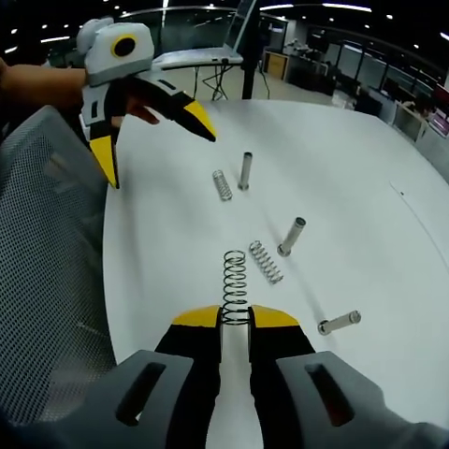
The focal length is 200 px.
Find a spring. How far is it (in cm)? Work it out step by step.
Location: (261, 256)
Endpoints: (252, 243), (277, 282)
Apparent span = √((277 − 252)² + (282 − 243)²) = 46 px
True span ≈ 5.2 cm
Depth = focal length × true span ÷ apparent span = 200 × 5.2 ÷ 46 = 22.6 cm
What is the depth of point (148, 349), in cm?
14.9
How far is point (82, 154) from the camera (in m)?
0.244
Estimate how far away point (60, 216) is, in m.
0.192
